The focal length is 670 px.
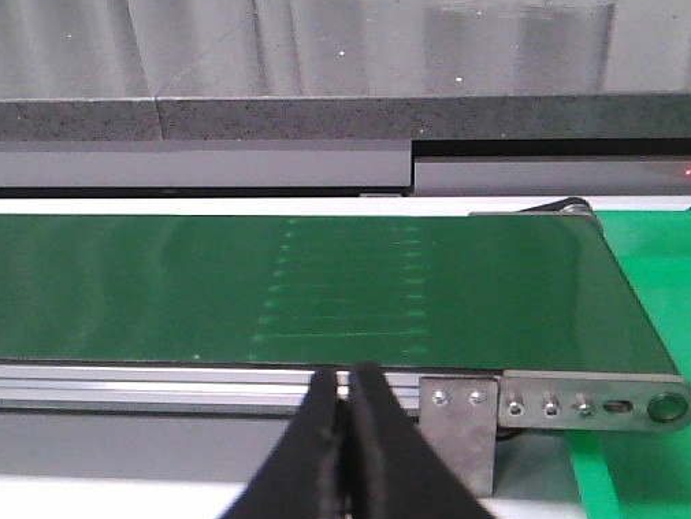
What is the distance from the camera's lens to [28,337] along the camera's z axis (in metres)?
0.327

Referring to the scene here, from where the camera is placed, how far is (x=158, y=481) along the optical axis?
0.342 metres

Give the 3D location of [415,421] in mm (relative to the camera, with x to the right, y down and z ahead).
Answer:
(32, 74, 312)

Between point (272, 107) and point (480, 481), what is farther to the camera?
point (272, 107)

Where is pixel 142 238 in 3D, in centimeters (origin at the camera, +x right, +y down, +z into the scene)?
(-12.4, -1.3, 41.3)

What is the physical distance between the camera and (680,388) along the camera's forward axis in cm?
28.7

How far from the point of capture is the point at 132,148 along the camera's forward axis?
61.4 centimetres

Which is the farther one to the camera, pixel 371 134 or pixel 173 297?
pixel 371 134

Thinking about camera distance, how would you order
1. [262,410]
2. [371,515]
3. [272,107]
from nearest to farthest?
[371,515] < [262,410] < [272,107]

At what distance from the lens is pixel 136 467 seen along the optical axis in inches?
13.78

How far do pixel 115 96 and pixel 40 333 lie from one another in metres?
0.318

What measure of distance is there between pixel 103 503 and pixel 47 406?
0.054 m

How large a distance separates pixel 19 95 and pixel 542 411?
1.731ft

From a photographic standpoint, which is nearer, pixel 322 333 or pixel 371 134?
pixel 322 333

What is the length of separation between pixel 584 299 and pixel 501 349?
0.065 metres

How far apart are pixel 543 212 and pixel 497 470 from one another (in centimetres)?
16.7

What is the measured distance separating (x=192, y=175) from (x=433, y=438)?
1.308 feet

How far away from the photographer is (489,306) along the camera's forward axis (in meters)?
0.340

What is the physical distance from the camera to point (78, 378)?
12.27 inches

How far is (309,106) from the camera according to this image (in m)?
0.576

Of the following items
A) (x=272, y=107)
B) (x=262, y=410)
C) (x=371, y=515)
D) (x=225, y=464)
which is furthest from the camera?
(x=272, y=107)

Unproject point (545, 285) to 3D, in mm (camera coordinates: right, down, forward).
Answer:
(105, 13, 355)

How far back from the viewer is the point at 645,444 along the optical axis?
1.143 ft
